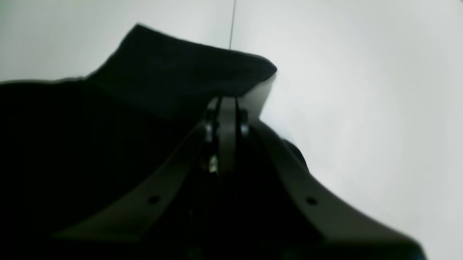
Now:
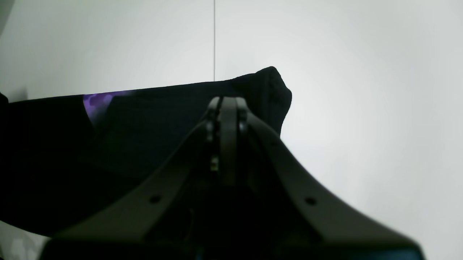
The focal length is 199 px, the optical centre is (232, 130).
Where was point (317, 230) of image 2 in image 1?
on the gripper
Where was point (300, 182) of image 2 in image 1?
on the gripper
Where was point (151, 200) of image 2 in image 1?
on the gripper
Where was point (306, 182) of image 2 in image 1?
on the gripper
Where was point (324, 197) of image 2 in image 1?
on the gripper
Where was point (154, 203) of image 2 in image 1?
on the gripper
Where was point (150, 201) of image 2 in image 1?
on the gripper
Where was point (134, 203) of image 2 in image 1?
on the gripper
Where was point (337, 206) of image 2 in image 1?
on the gripper
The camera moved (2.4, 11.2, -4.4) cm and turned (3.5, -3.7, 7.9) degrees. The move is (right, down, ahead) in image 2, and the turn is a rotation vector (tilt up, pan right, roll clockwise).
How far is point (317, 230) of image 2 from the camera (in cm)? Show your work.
In image 1: it moves with the camera, so can't triangulate
Depth ≈ 4.8 cm
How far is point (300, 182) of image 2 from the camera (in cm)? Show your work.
In image 1: it moves with the camera, so can't triangulate
Depth ≈ 6.6 cm
